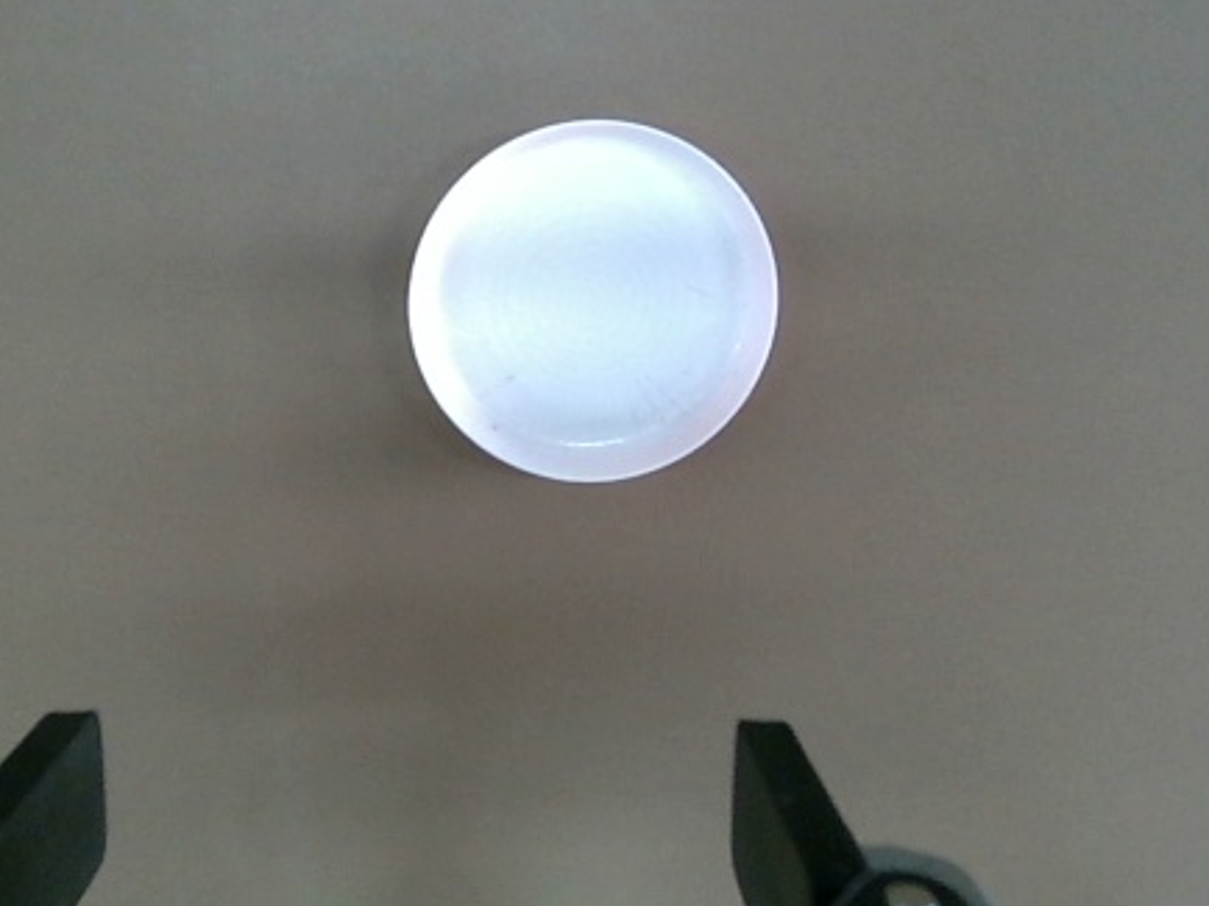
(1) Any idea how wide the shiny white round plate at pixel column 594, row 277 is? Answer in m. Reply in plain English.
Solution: The physical width of the shiny white round plate at pixel column 594, row 277 comes out to 0.184 m.
